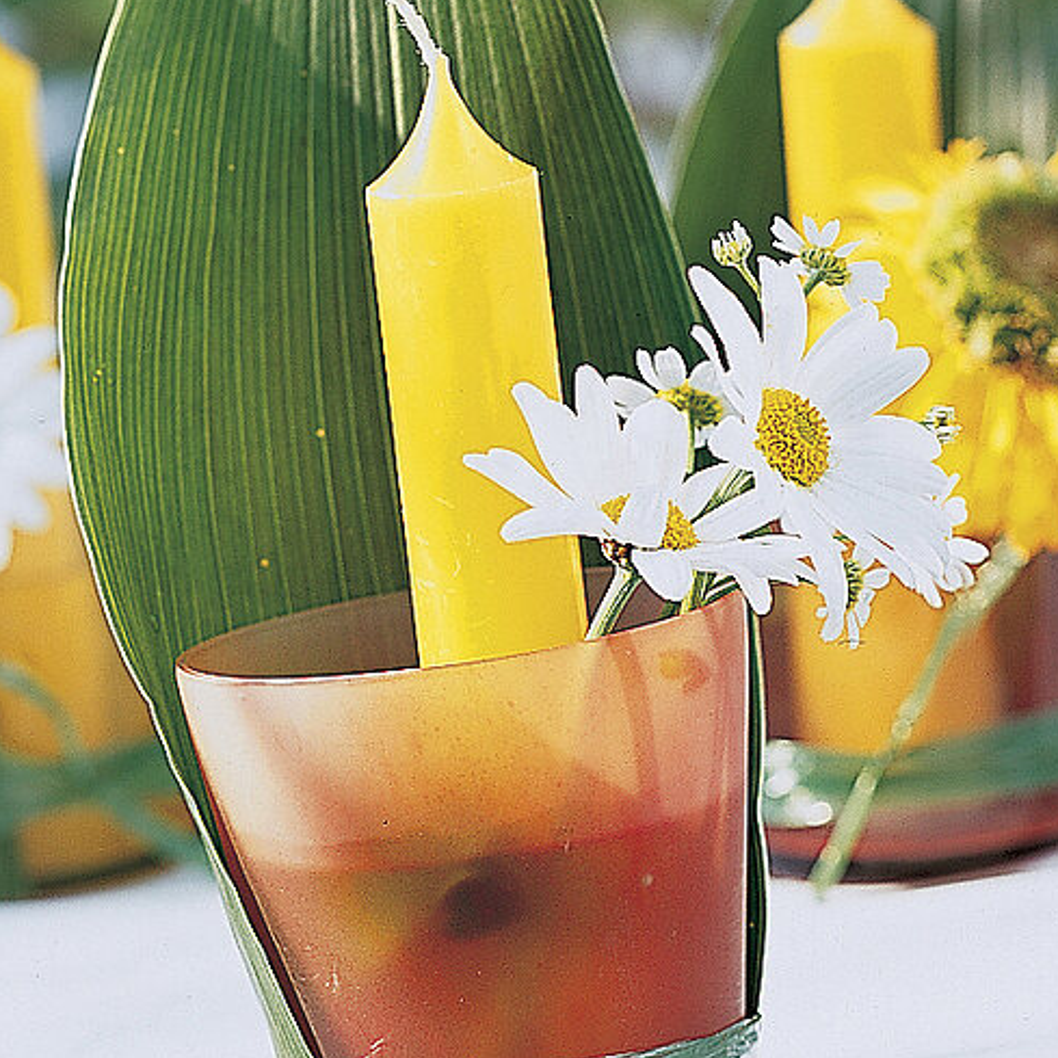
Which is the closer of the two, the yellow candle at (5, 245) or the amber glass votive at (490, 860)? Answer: The amber glass votive.
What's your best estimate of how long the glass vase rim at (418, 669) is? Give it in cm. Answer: Around 6.7 cm.
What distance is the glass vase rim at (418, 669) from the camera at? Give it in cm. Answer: Around 40.3 cm.
